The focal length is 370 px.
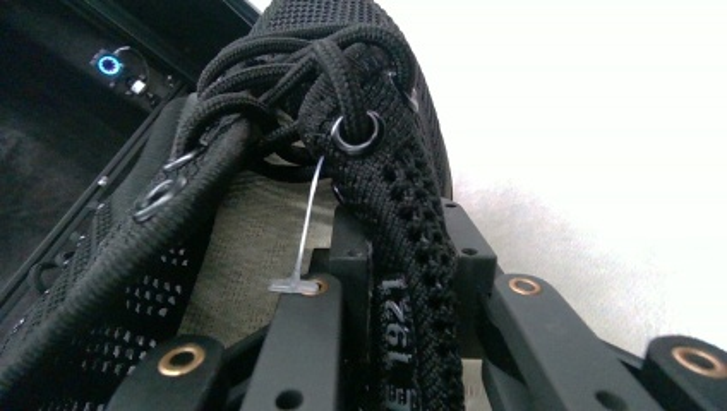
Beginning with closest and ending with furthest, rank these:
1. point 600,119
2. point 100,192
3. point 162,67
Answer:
1. point 600,119
2. point 100,192
3. point 162,67

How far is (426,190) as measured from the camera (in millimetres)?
82

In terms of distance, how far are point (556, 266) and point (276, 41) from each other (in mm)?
324

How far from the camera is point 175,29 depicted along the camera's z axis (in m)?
1.213

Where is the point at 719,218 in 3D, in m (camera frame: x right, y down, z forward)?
(0.254, 0.008, 0.262)

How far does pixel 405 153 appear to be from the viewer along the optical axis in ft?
0.275

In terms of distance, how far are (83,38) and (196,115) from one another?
4.681 feet

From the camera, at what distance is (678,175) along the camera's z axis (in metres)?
0.297

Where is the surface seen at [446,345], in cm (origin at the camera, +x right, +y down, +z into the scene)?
(1.7, 2.8, 7.4)

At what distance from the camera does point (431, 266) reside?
7.7cm

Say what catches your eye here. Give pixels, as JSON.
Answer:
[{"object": "thin clear plastic tag pin", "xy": [302, 249]}, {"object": "knotted laces", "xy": [300, 69]}]

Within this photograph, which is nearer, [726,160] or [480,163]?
[726,160]

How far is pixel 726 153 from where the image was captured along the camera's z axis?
0.282m

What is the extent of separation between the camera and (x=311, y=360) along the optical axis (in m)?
0.057

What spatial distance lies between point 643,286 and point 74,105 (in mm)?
1375

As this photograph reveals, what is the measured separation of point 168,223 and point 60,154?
1.249m

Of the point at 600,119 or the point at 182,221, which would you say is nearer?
the point at 182,221

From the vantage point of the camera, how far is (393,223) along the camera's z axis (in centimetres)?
7.9
